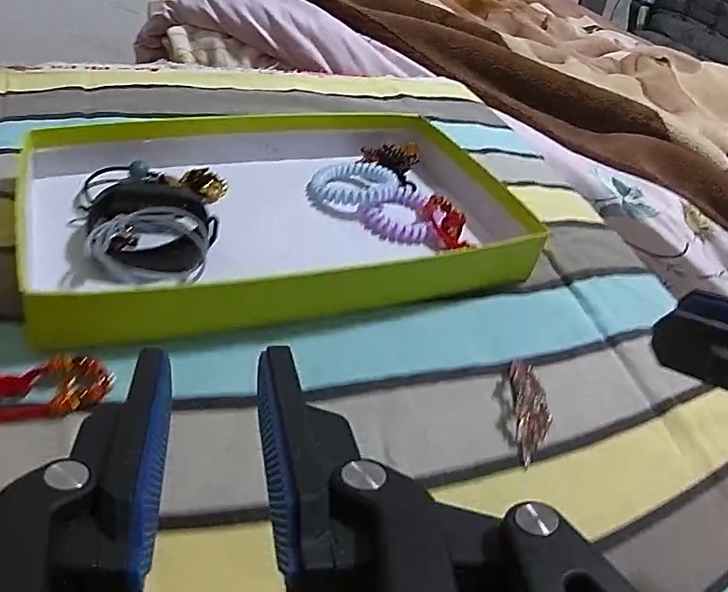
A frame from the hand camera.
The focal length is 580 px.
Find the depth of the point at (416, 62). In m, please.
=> 0.727 meters.
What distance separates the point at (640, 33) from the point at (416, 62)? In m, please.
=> 1.856 meters.
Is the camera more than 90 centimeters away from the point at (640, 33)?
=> Yes.
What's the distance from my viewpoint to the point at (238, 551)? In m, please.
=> 0.181 meters.
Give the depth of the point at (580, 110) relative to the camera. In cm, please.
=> 74.8 centimeters.
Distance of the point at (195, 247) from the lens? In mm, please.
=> 262 millimeters.
